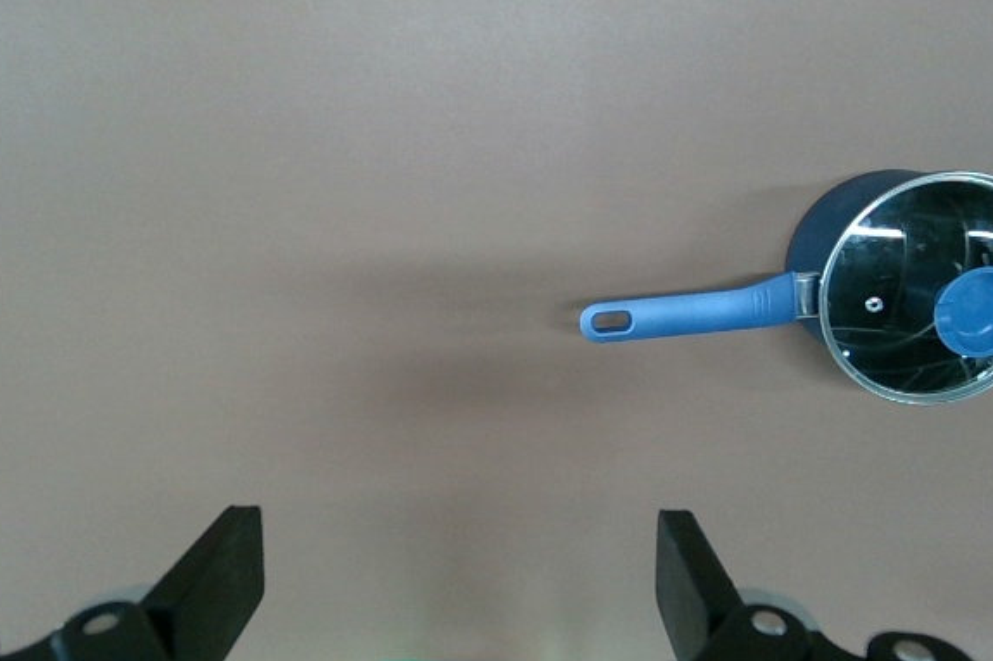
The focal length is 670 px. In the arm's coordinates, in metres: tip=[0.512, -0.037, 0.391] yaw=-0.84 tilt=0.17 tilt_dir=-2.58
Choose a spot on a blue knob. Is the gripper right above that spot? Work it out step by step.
Blue knob: pixel (976, 314)
Spot straight below the gripper: (506, 221)
Error right in the picture ≈ 0.313 m
Error up in the picture ≈ -0.043 m
Picture right, in the arm's axes = (cos(yaw), sin(yaw)) = (cos(-0.84), sin(-0.84)) = (0.667, -0.745)
Picture up, in the arm's axes = (-sin(yaw), cos(yaw)) = (0.745, 0.667)
Move = error right * picture right + error up * picture up = 0.313 * (0.667, -0.745) + (-0.043) * (0.745, 0.667) = (0.177, -0.262) m
Goal = tip + move = (0.512, -0.037) + (0.177, -0.262) = (0.689, -0.299) m
Length of the move = sqrt(0.177^2 + (-0.262)^2) = 0.316 m
Lined up (within 0.02 m)? 0.316 >= 0.02, so no
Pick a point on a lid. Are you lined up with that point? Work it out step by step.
Lid: pixel (935, 283)
Spot straight below the gripper: (506, 221)
Error right in the picture ≈ 0.302 m
Error up in the picture ≈ -0.030 m
Picture right, in the arm's axes = (cos(yaw), sin(yaw)) = (cos(-0.84), sin(-0.84)) = (0.667, -0.745)
Picture up, in the arm's axes = (-sin(yaw), cos(yaw)) = (0.745, 0.667)
Move = error right * picture right + error up * picture up = 0.302 * (0.667, -0.745) + (-0.030) * (0.745, 0.667) = (0.179, -0.245) m
Goal = tip + move = (0.512, -0.037) + (0.179, -0.245) = (0.691, -0.282) m
Length of the move = sqrt(0.179^2 + (-0.245)^2) = 0.303 m
Lined up (within 0.02 m)? 0.303 >= 0.02, so no
